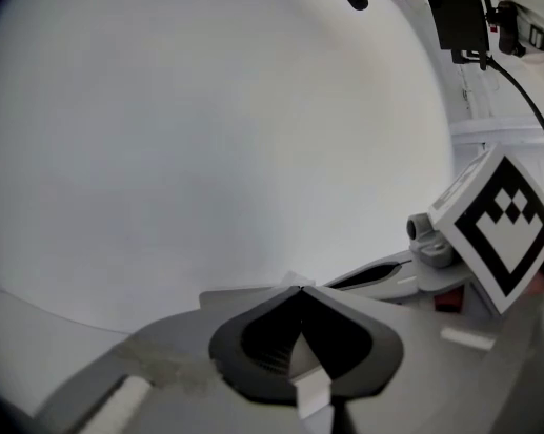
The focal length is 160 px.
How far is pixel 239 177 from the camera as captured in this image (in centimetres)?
18.2

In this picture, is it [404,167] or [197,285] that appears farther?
[404,167]

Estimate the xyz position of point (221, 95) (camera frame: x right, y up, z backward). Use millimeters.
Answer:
(-65, 143, -157)

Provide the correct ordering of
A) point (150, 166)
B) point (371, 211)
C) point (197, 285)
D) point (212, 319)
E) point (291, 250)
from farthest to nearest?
point (371, 211)
point (291, 250)
point (197, 285)
point (150, 166)
point (212, 319)

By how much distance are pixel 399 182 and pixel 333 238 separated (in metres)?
0.266

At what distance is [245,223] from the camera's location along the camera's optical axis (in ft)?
0.634

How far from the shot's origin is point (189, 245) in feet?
0.563

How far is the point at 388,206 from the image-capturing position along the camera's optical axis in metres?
0.312

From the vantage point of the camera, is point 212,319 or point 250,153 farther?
point 250,153

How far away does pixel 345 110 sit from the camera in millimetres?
233

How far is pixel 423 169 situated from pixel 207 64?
0.648 meters

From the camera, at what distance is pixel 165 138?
14.5 centimetres

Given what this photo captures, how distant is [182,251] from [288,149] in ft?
0.595

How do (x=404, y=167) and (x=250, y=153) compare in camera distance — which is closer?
(x=250, y=153)

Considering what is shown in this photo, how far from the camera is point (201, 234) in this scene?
17.5 cm

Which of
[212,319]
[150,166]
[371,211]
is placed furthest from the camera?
[371,211]

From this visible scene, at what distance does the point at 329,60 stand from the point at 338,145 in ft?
0.594

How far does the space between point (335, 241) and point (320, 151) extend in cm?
15.1

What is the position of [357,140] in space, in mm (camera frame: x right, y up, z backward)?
(159, 145, -251)

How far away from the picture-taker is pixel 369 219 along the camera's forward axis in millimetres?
287

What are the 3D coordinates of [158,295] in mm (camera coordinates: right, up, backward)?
(-136, -94, -164)

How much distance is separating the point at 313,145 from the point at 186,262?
0.227 metres

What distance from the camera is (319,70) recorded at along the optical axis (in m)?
0.202
